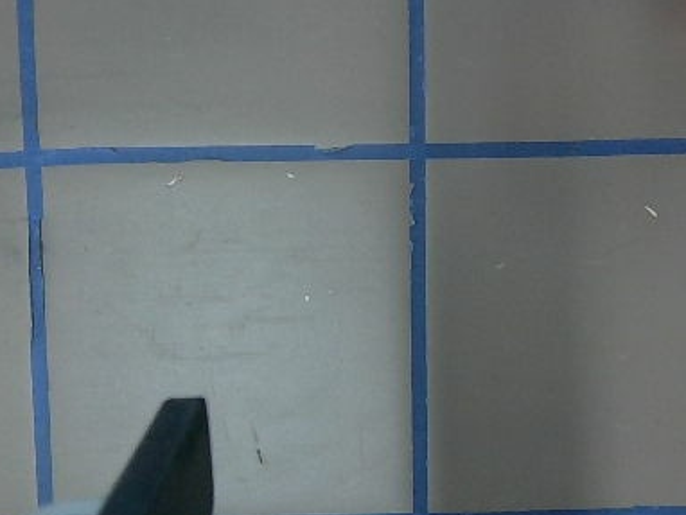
### The surface at (69,273) is how far from the camera, in centimetres?
53.4

### Distance of the surface at (216,40) from the lens, in centimetres?
51.2

### What distance is the surface at (523,510) from the camera at, in centimetres?
53.6

### How far is the surface at (216,40) from the surface at (681,87), in centimetres?
28.7

